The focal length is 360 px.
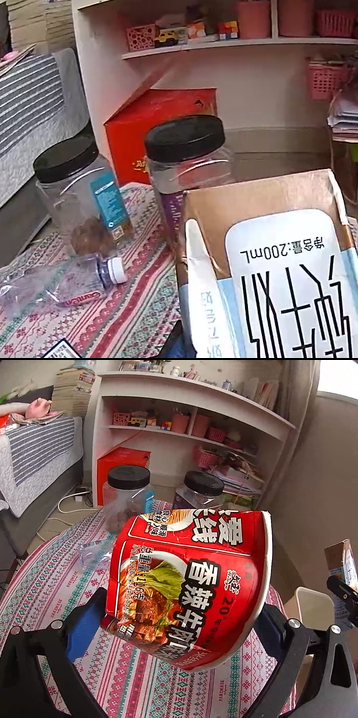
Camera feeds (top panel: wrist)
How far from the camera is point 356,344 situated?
81 millimetres

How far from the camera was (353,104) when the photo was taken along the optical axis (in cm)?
81.4

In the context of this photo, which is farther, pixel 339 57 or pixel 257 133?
pixel 257 133

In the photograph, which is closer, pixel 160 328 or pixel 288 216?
pixel 288 216

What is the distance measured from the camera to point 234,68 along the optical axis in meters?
1.21

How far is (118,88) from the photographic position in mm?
1103

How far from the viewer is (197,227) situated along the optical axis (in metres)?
0.11

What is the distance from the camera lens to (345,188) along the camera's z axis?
95.0cm

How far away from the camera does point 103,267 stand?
0.43 m

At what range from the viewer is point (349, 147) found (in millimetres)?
840

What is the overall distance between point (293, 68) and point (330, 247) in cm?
117.9

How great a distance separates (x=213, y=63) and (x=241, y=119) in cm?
23.9

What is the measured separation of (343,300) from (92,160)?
0.41 meters

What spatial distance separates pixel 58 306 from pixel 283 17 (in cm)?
93.9

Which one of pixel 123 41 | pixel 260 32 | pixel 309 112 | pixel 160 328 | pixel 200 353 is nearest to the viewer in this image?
pixel 200 353

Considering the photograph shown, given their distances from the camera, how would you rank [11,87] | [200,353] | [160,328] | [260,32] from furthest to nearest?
1. [260,32]
2. [11,87]
3. [160,328]
4. [200,353]

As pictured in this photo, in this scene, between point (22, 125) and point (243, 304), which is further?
point (22, 125)

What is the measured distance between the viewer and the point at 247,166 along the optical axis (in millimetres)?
1256

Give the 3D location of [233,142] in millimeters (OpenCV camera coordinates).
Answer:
(203, -140, 1344)

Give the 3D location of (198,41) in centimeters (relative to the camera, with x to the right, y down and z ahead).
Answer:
(3.7, -42.2, 104.8)

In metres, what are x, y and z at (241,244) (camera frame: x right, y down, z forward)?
(0.019, 0.020, 0.108)

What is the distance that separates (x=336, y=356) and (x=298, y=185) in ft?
0.18

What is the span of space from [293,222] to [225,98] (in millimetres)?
1216
